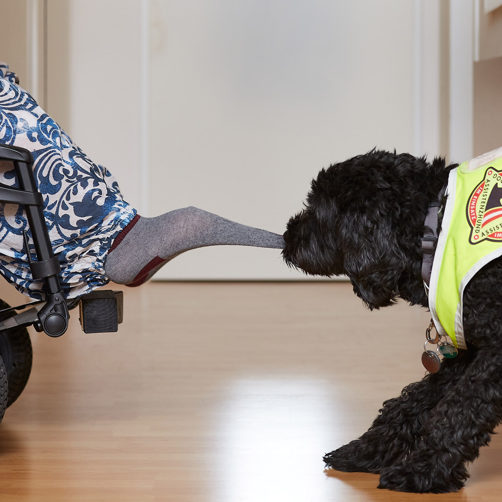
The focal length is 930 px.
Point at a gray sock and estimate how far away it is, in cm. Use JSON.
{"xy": [176, 241], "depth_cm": 146.3}
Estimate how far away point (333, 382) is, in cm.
187.1
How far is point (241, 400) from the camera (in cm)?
176.0
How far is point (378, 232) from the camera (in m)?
1.331
